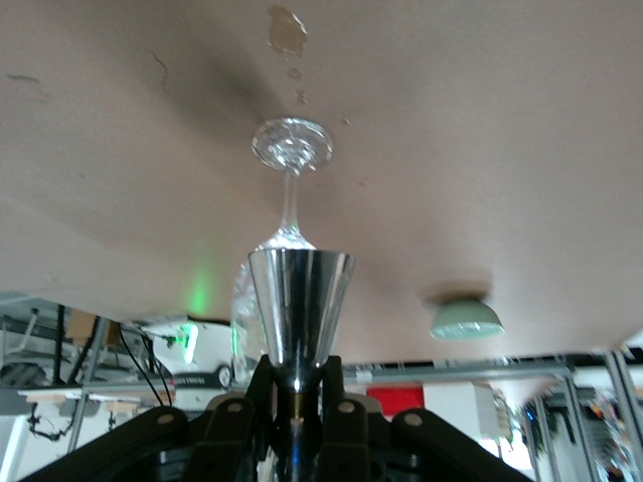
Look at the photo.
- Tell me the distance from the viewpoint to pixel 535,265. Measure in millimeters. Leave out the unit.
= 583
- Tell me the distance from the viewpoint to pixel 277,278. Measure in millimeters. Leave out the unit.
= 133
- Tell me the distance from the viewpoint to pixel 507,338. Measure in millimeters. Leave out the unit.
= 1056
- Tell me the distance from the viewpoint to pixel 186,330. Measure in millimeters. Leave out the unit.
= 865
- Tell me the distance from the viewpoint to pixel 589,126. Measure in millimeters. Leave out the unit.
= 316
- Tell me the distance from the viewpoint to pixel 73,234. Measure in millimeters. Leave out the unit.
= 498
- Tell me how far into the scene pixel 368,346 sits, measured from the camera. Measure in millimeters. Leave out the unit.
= 1162
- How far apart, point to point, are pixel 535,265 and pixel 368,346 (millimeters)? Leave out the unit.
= 668
